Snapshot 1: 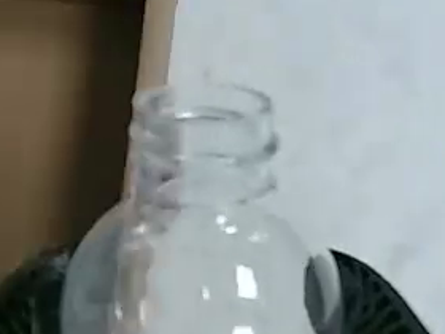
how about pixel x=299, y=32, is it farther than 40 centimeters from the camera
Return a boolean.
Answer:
false
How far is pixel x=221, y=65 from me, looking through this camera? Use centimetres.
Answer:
Roughly 26.7 centimeters.
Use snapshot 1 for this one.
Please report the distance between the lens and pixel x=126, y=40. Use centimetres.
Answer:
The depth is 27.9 centimeters.
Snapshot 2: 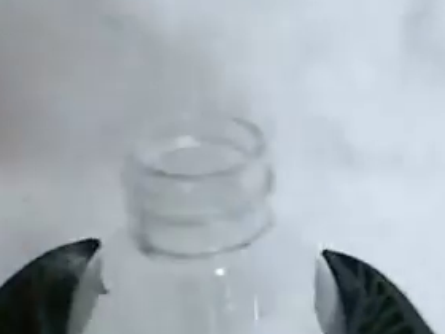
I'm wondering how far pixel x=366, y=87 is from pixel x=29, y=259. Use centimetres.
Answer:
Roughly 7.6 centimeters.
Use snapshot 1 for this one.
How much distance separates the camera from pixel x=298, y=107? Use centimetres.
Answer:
Depth: 26.2 centimeters.
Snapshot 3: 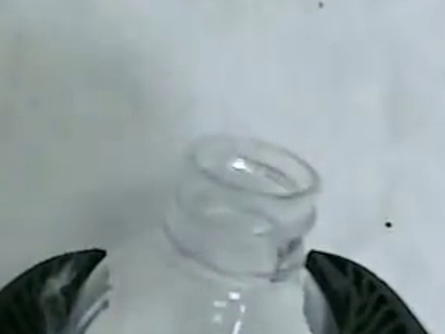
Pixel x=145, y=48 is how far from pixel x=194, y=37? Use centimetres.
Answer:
Roughly 0.9 centimeters.
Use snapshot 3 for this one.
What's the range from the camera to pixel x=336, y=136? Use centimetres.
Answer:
About 13.3 centimeters.
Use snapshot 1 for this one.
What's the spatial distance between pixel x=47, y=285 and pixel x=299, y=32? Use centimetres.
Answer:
It comes to 18.1 centimeters.
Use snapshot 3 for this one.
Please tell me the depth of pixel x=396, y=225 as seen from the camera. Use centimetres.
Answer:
That's 13.7 centimeters.
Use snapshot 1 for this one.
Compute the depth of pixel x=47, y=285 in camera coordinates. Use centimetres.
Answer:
11.8 centimeters.
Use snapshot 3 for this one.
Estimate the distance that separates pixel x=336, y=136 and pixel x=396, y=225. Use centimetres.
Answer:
It comes to 2.1 centimeters.
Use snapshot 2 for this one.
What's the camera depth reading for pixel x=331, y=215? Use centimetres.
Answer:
Roughly 14.0 centimeters.
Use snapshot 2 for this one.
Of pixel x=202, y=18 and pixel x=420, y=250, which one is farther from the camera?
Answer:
Looks like pixel x=420, y=250.
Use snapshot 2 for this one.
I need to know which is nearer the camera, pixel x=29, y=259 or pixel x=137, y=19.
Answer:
Pixel x=137, y=19 is closer.
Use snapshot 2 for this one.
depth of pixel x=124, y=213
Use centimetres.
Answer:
The camera is 14.0 centimeters from pixel x=124, y=213.
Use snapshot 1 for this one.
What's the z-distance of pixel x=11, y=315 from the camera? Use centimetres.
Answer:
About 11.0 centimeters.
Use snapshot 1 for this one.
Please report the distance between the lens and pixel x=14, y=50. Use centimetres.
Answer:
Estimated at 27.6 centimeters.
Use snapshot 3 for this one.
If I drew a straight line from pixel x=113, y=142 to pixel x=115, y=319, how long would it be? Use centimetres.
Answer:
My estimate is 3.4 centimeters.
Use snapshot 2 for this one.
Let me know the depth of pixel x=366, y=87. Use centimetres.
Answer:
12.8 centimeters, roughly.
